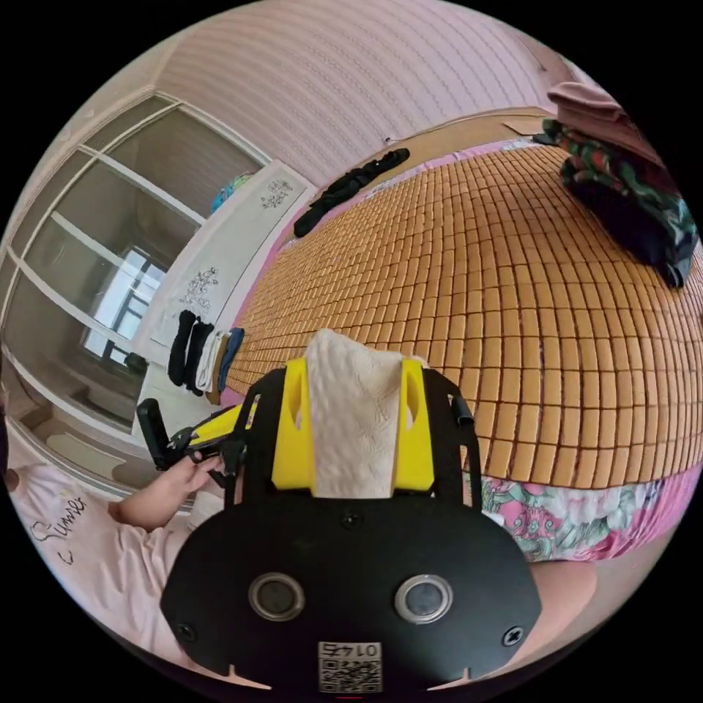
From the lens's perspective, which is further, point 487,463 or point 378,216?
point 378,216

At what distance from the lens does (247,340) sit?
74.5 cm

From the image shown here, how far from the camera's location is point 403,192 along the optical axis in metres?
0.483

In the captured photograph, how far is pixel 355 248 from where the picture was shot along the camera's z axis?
49.7 cm

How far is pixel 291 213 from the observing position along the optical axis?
124.5 cm

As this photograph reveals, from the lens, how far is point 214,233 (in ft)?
3.034

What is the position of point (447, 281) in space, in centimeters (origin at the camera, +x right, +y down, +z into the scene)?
(14.3, -11.7, 27.5)

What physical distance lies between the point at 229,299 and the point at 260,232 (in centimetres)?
50.1

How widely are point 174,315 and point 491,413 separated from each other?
4.286 feet

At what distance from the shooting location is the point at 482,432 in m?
0.176

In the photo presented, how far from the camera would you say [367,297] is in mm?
377

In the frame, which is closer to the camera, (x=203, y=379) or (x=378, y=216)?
(x=378, y=216)

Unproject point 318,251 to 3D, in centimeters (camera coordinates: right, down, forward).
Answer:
(-11.9, -37.7, 65.4)

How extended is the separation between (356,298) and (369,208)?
1.402 ft

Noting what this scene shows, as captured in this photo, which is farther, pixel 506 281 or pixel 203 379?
pixel 203 379

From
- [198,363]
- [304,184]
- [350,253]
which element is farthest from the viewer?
[304,184]

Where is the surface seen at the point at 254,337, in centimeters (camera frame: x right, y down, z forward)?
(-36.0, -8.1, 70.3)

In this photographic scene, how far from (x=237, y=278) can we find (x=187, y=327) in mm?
533

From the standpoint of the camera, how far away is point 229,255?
3.312ft

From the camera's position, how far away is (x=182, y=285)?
0.850 metres

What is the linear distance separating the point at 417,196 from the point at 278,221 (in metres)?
1.159

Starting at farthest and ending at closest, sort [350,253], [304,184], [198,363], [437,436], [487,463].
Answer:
[304,184]
[198,363]
[350,253]
[487,463]
[437,436]

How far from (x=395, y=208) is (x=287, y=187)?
1.309 m
